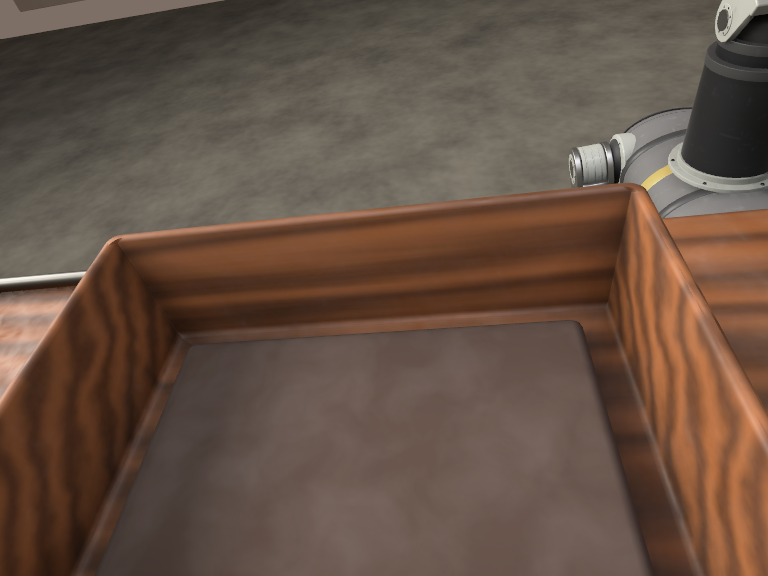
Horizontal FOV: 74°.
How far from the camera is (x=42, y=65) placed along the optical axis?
4.38 meters

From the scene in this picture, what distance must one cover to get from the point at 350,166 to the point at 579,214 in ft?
6.76

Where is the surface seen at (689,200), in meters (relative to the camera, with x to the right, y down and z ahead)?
(0.577, -0.165, 0.965)

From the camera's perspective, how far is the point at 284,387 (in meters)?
0.40

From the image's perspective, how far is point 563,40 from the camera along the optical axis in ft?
9.73

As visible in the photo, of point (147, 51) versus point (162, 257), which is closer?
point (162, 257)

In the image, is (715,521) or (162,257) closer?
(715,521)

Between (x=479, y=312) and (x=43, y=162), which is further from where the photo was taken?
(x=43, y=162)

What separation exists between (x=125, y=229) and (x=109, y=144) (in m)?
1.00

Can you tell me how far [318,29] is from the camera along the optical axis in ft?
12.62

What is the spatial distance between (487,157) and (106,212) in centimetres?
178.7

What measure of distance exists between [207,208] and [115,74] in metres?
2.38

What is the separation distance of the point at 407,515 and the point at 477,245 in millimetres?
203

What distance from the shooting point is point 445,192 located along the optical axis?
208.4 centimetres

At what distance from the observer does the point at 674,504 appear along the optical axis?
0.32 meters

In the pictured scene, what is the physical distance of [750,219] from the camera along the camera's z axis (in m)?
0.50

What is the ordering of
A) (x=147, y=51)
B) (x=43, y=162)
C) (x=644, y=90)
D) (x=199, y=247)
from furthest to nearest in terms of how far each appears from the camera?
(x=147, y=51)
(x=43, y=162)
(x=644, y=90)
(x=199, y=247)

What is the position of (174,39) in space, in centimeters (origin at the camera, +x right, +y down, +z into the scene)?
(-175.7, -208.4, 428.5)

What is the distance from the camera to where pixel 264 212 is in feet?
7.21

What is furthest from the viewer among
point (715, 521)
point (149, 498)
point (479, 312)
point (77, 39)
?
point (77, 39)

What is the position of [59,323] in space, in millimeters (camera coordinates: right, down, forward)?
(-227, 25, 357)

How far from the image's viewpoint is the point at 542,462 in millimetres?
327

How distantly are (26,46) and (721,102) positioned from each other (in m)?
6.08
